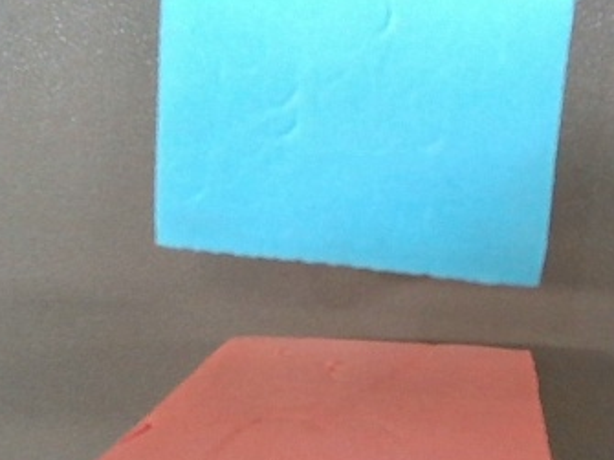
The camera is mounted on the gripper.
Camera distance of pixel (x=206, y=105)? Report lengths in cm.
10.7 centimeters
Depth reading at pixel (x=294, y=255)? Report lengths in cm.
10.7 centimeters
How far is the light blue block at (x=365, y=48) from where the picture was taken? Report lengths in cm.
10.1 centimeters
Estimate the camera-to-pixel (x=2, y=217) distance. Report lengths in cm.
18.0 centimeters
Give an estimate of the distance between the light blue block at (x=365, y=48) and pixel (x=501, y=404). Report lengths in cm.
5.9 centimeters
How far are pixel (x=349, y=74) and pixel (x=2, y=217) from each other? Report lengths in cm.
11.1 centimeters
